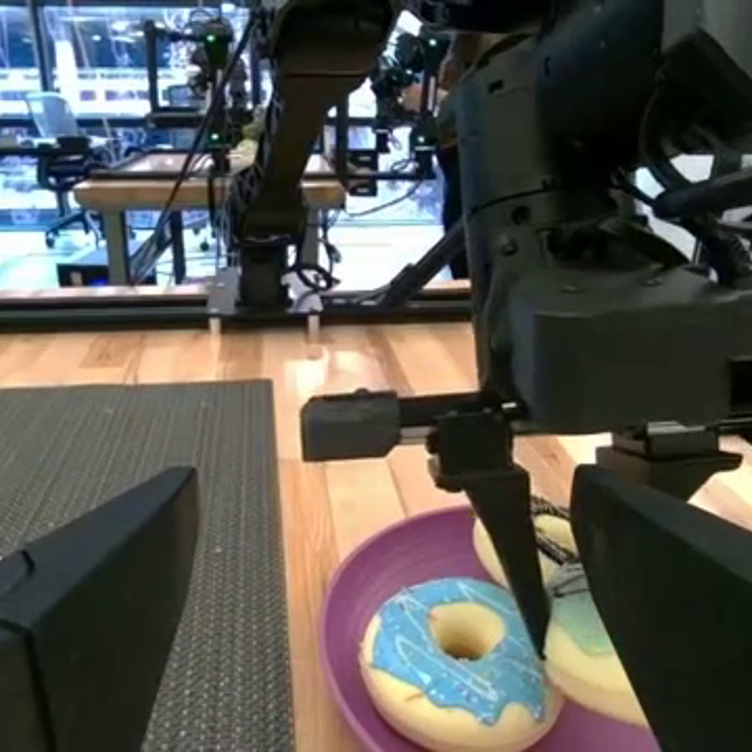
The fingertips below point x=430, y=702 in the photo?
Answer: no
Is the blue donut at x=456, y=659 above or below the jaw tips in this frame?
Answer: below
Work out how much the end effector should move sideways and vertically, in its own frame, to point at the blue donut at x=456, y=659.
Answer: right 43 millimetres / down 151 millimetres
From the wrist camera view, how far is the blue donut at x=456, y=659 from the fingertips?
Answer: about 205 millimetres
